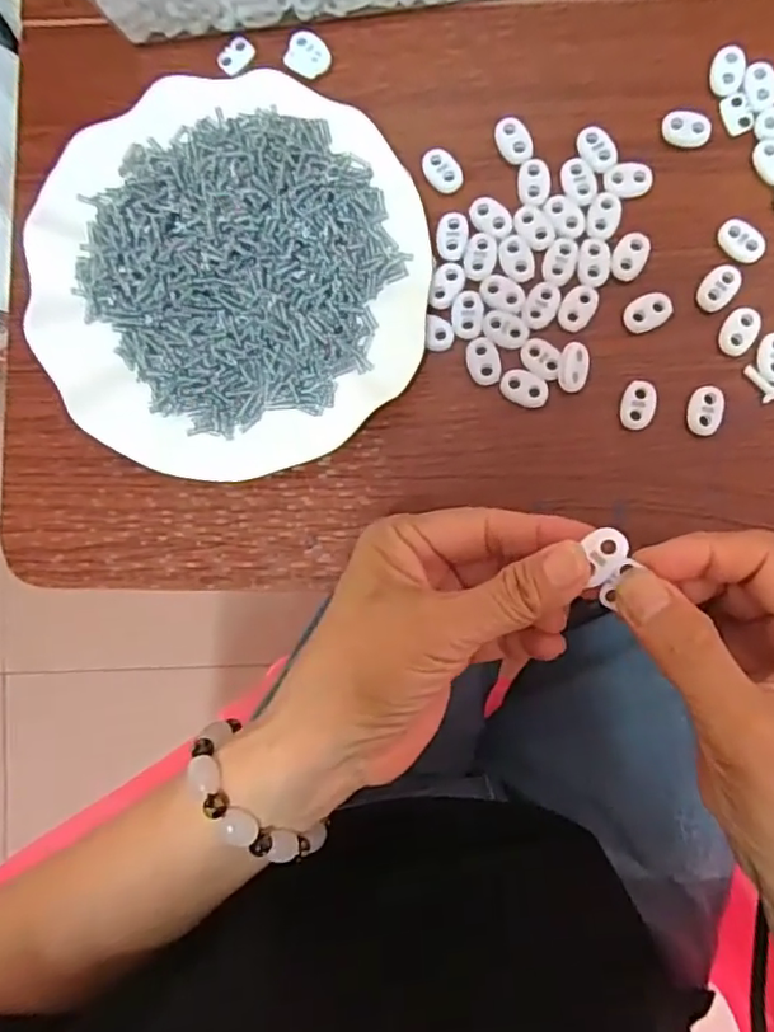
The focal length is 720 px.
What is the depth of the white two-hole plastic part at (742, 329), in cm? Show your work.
Edges: (740, 307), (740, 356)
Real size ≈ 2.3 cm
Size in the image = 356 - 307 = 49 px
Depth = focal length * real size / size in the image = 720 * 2.3 / 49 = 33.8 cm
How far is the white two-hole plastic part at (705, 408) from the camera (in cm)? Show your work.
Edges: (705, 386), (705, 437)
Real size ≈ 2.4 cm
Size in the image = 437 - 386 = 51 px
Depth = focal length * real size / size in the image = 720 * 2.4 / 51 = 33.9 cm
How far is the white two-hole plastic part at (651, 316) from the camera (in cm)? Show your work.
Edges: (623, 325), (671, 301)
Real size ≈ 2.5 cm
Size in the image = sqrt((671 - 623)^2 + (325 - 301)^2) = 54 px
Depth = focal length * real size / size in the image = 720 * 2.5 / 54 = 33.3 cm
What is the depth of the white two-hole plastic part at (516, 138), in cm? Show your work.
Edges: (513, 117), (513, 165)
Real size ≈ 2.3 cm
Size in the image = 165 - 117 = 48 px
Depth = focal length * real size / size in the image = 720 * 2.3 / 48 = 34.5 cm
